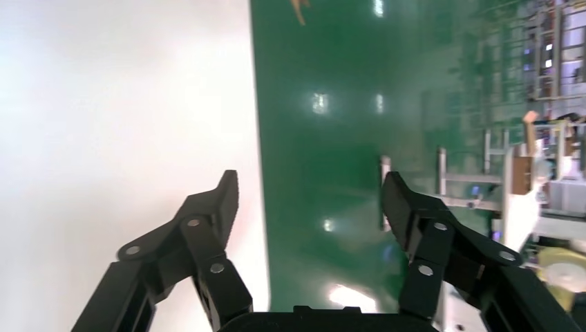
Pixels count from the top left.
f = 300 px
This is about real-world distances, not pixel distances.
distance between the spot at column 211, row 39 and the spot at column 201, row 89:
0.051 m
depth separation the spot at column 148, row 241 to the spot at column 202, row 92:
0.196 m
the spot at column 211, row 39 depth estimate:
0.297 m
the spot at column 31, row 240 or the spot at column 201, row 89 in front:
the spot at column 31, row 240
